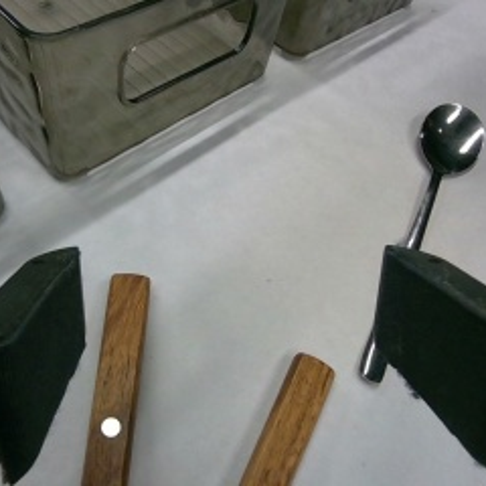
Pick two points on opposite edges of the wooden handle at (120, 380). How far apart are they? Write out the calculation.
Real size ≈ 1.4 cm
Opposite edges: (97, 378), (137, 383)
Apparent size = √((137 − 97)² + (383 − 378)²) = 40 px
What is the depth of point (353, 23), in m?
0.303
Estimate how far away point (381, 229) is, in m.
0.220
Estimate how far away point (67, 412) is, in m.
0.156
